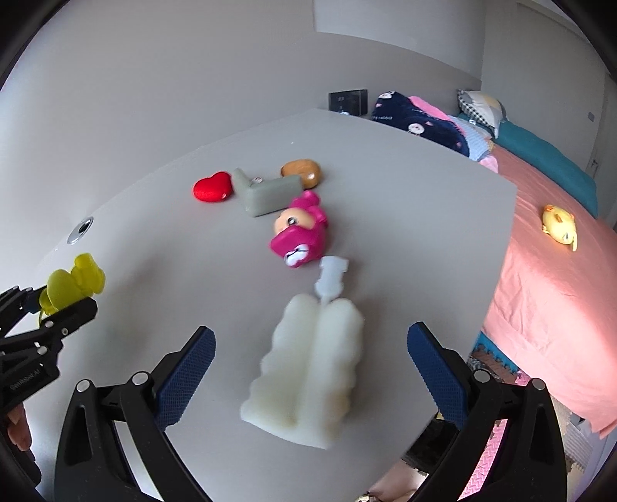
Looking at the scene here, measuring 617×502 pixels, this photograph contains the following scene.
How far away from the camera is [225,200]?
0.251 metres

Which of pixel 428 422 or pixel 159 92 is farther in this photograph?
pixel 159 92

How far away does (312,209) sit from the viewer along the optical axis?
0.578ft

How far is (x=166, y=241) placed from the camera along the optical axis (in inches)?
8.38

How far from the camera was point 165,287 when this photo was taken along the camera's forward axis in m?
0.176

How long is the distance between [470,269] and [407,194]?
0.115 m

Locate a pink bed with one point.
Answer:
(558, 290)

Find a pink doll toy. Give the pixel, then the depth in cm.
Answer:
(299, 233), 15.8 cm

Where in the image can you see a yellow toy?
[558,228]

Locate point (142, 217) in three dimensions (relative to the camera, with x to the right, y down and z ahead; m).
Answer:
(-0.215, -0.055, 0.245)

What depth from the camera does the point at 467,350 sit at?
0.131 meters

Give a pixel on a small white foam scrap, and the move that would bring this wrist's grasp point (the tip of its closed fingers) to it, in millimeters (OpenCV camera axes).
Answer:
(331, 277), offset (12, -26, 23)

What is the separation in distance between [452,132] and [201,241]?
0.643 m

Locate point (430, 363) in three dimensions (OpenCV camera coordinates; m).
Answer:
(0.049, 0.042, 0.081)

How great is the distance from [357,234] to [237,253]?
0.350 ft

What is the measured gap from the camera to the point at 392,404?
0.379 feet

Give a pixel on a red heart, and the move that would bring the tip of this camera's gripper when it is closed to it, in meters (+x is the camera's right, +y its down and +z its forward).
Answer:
[212, 187], offset (-0.108, -0.117, 0.106)

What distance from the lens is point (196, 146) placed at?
0.380 m

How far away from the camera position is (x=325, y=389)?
0.099 m

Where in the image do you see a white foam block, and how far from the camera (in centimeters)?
[308, 366], 10.8 centimeters

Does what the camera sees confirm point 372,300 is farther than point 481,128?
No

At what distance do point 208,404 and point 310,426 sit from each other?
0.070 m
